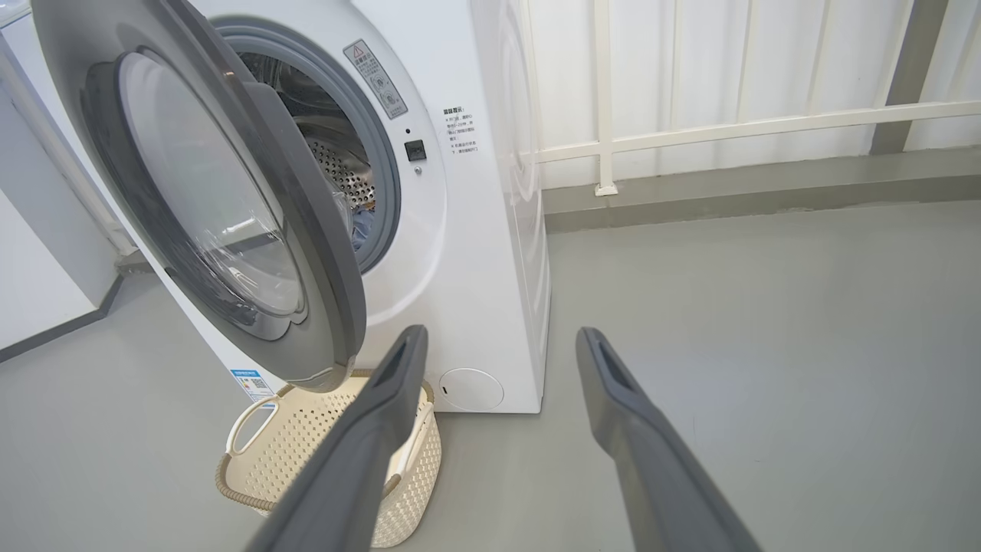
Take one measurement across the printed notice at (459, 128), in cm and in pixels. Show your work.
Physical size ≈ 4.5 cm
Endpoints: (456, 106), (464, 152)
Size in the image = sqrt((464 - 456)^2 + (152 - 106)^2) = 47 px
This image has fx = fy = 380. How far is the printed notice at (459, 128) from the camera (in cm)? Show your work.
Depth = focal length * physical size / size in the image = 380 * 4.5 / 47 = 36.4 cm
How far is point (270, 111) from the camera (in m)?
0.235
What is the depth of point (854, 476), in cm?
43.8
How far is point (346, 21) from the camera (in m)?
0.357
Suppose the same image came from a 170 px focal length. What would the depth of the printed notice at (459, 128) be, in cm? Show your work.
Depth = focal length * physical size / size in the image = 170 * 4.5 / 47 = 16.3 cm
